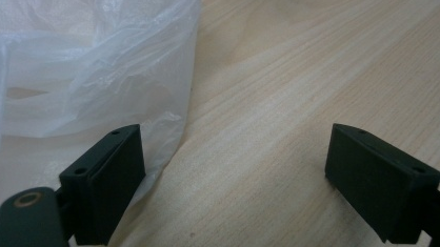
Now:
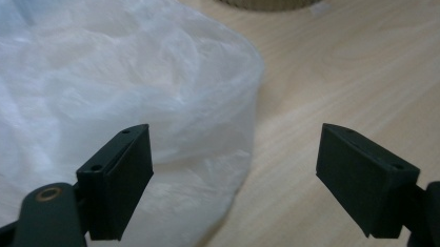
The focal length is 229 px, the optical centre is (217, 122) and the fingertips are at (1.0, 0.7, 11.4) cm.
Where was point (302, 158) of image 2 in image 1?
[258, 115]
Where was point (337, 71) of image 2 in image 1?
[306, 10]
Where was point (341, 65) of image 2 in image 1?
[311, 3]
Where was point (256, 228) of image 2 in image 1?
[193, 207]
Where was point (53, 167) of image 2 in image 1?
out of view
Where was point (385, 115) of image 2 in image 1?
[362, 58]
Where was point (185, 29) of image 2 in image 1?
out of view
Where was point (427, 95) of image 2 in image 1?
[411, 33]
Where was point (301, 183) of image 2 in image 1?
[256, 147]
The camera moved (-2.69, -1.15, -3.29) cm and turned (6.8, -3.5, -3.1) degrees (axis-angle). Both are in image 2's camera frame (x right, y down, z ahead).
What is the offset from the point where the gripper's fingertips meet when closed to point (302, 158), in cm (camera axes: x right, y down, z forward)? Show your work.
In image 1: (258, 115)
Lens distortion: small
With the camera's turn undone = (258, 115) rotated by (-6.8, 3.5, 3.1) degrees = (272, 145)
Parallax in x = 272 - 302 = -30 px
Pixels from centre = 272 - 217 = 55 px
Depth = (focal length * move right - pixels from centre * move ahead) / parallax = (229 * (-2.69) - 55 * (-3.29)) / (-30) = (-616.01 - (-180.95)) / (-30) = -435.06 / (-30) = 14.5 cm
Right of the camera = (x - centre x) * depth / focal length = (302 - 217) * 14.5 / 229 = 5.4 cm
Down from the camera = (y - centre y) * depth / focal length = (158 - 122) * 14.5 / 229 = 2.3 cm
From the fingertips = (right, down, depth) - fingertips = (5.4, 2.3, 14.5) - (1.0, 0.7, 11.4) = (4.4, 1.6, 3.1) cm
Would closing now pinch that exact spot? no
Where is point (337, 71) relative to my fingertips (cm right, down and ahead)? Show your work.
In image 1: (306, 10)
Lens distortion: small
With the camera's turn undone = (306, 10) rotated by (-6.8, 3.5, 3.1) degrees = (323, 45)
Parallax in y = 45 - 71 = -26 px
Pixels from centre = 45 - 122 = -77 px
Depth = (focal length * move down - pixels from centre * move ahead) / parallax = (229 * (-1.15) - (-77) * (-3.29)) / (-26) = (-263.35 - 253.33) / (-26) = -516.68 / (-26) = 19.9 cm
Right of the camera = (x - centre x) * depth / focal length = (337 - 217) * 19.9 / 229 = 10.4 cm
Down from the camera = (y - centre y) * depth / focal length = (71 - 122) * 19.9 / 229 = -4.4 cm
From the fingertips = (right, down, depth) - fingertips = (10.4, -4.4, 19.9) - (1.0, 0.7, 11.4) = (9.4, -5.1, 8.5) cm
Would closing now pinch that exact spot? no
